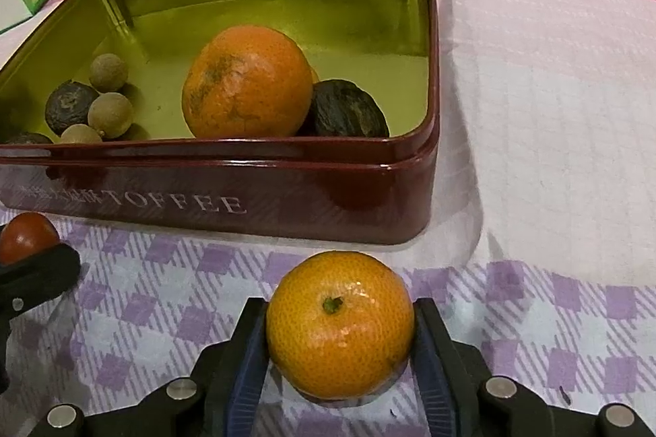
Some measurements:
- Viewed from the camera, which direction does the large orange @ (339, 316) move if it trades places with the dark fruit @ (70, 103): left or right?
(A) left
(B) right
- (A)
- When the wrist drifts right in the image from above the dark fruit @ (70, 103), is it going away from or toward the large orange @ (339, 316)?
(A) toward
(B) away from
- (A)
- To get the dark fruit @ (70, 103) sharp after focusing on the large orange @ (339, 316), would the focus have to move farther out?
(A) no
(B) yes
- (B)
